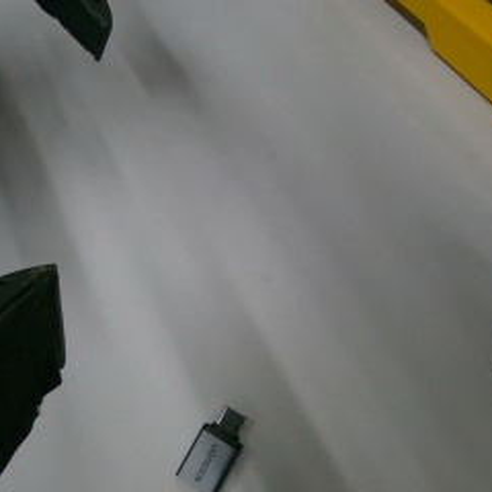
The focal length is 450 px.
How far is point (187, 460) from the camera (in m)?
0.143
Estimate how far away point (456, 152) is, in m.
0.186
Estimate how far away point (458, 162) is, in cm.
18.4
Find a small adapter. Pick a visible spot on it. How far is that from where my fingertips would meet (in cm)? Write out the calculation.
Where the fingertips would meet: at (270, 271), depth ≈ 11.2 cm
Small adapter: at (216, 447), depth ≈ 14.2 cm
Forward = object depth − fingertip depth = 14.2 − 11.2 = 3.0 cm
Right of the fingertips ≈ -1.5 cm
Down from the fingertips ≈ 5.8 cm
Total distance = √(forward² + right² + down²) = √(3.0² + (-1.5)² + 5.8²) = 6.7 cm
